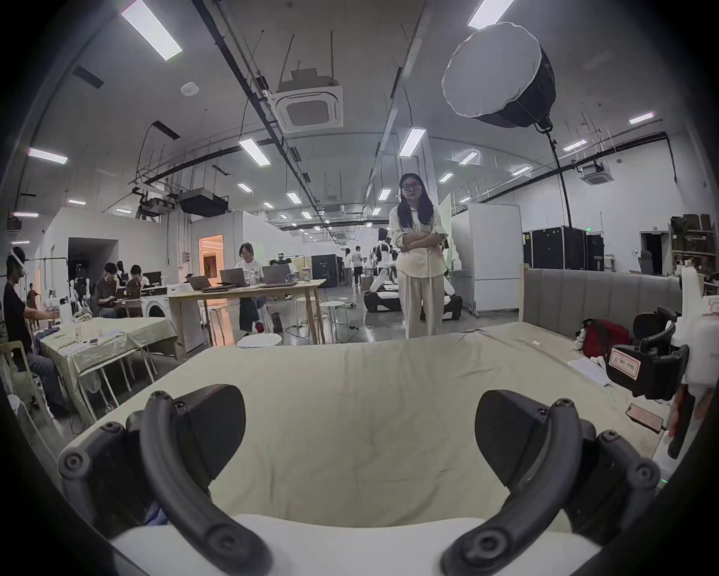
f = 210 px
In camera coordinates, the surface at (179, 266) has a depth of 540.2 centimeters.
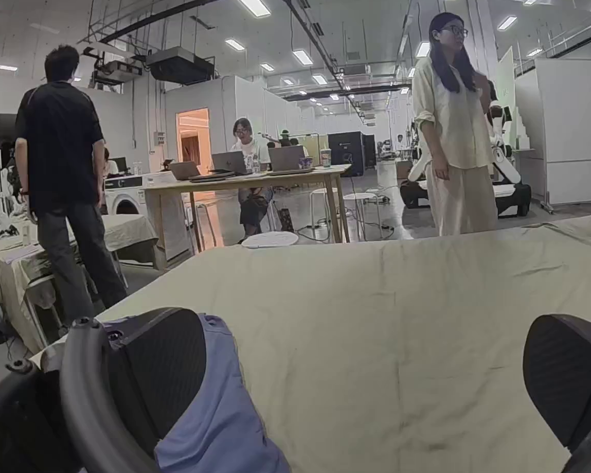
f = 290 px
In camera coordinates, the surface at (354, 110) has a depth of 771.9 centimeters.
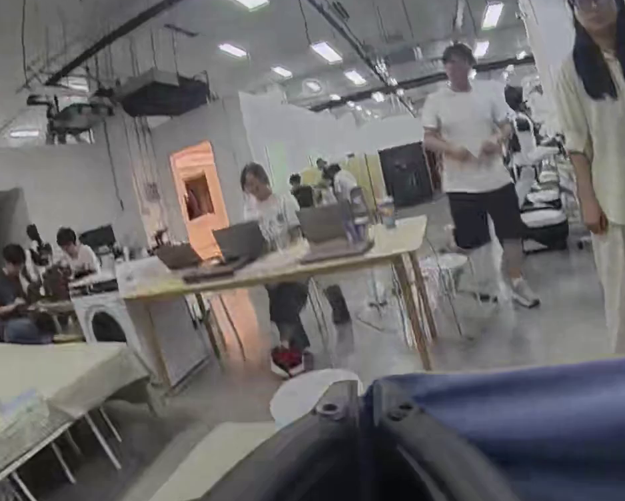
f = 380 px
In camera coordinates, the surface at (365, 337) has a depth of 253.7 centimeters.
